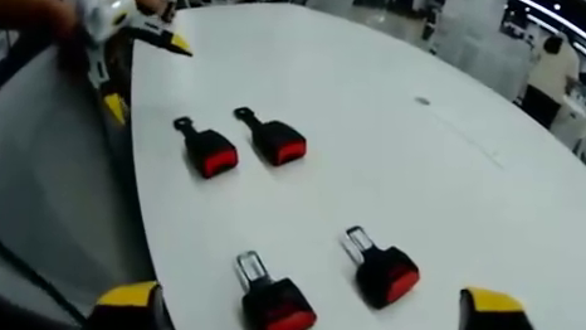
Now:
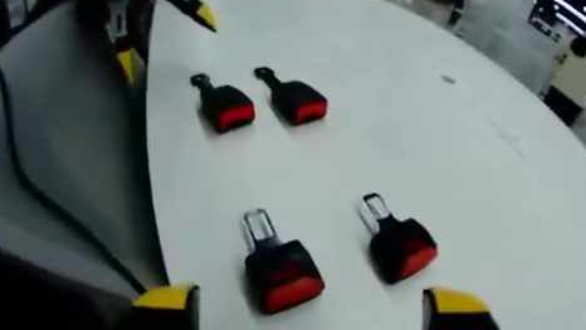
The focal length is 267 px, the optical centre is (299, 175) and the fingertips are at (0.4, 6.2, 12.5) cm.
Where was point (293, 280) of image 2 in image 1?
[287, 314]
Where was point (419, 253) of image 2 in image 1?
[402, 278]
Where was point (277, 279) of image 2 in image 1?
[272, 315]
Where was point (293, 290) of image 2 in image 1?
[288, 323]
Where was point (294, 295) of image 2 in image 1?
[290, 328]
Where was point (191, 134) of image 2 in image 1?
[179, 179]
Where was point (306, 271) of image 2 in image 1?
[298, 305]
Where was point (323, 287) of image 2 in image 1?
[316, 319]
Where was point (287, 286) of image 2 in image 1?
[282, 320]
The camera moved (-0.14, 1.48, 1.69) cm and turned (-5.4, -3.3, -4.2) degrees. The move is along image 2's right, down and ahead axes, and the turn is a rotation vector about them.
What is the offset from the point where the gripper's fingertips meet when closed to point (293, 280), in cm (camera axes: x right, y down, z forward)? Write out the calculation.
Match in image 1: (287, 314)
Lens distortion: too large to triangulate
Depth by eye: about 17.5 cm
Right of the camera: about -0.4 cm
Down from the camera: about 7.3 cm
Offset = (right, down, depth) - fingertips = (-0.4, 7.3, 17.5) - (0.4, 6.2, 12.5) = (-0.8, 1.1, 5.0) cm
Would closing now pinch that exact spot? no
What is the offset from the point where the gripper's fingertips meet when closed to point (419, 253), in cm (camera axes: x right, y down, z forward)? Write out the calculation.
Match in image 1: (402, 278)
Lens distortion: too large to triangulate
Depth by eye: about 19.6 cm
Right of the camera: about 9.8 cm
Down from the camera: about 6.4 cm
Offset = (right, down, depth) - fingertips = (9.8, 6.4, 19.6) - (0.4, 6.2, 12.5) = (9.4, 0.2, 7.1) cm
Would closing now pinch that exact spot? no
